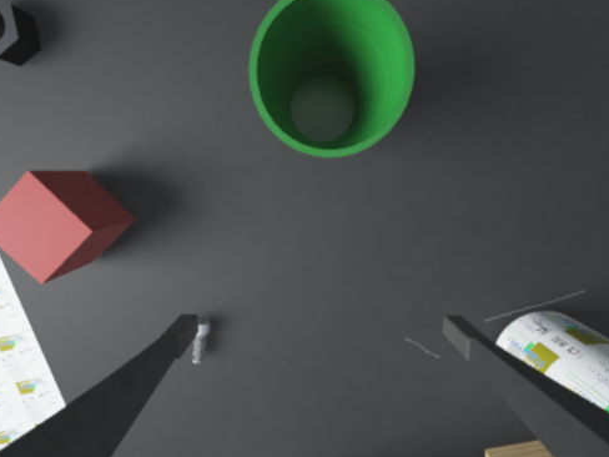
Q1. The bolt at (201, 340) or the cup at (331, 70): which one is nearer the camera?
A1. cup

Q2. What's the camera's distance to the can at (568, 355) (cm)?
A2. 18.3

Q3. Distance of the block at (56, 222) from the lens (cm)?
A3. 17.6

